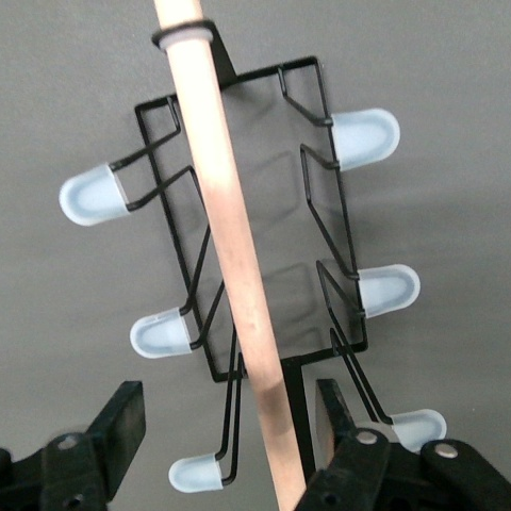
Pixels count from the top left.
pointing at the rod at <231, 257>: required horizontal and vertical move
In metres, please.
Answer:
0.00 right and 0.06 up
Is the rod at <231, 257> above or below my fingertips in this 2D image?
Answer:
above
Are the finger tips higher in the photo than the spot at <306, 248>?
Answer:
no
